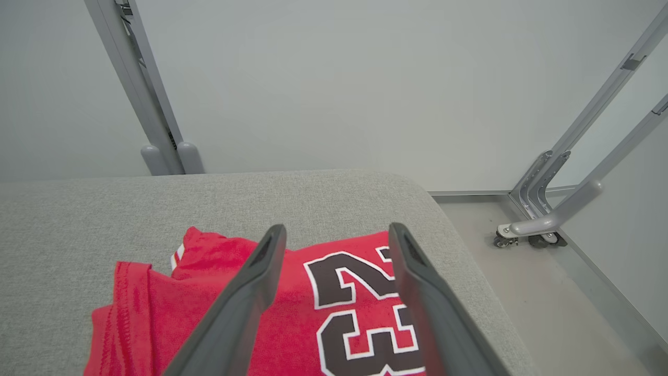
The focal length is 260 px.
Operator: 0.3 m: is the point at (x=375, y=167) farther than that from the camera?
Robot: Yes.
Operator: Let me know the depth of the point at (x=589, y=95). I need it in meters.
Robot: Maybe 0.598 m.
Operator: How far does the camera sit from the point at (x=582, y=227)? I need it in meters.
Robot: I'd say 0.644 m.
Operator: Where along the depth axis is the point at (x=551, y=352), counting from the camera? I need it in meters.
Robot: That's 0.553 m.
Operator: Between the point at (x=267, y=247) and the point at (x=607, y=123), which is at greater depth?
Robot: The point at (x=607, y=123) is further away.
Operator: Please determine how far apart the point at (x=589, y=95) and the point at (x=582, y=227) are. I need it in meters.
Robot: approx 0.329 m
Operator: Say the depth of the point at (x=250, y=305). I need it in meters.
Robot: The depth is 0.071 m.
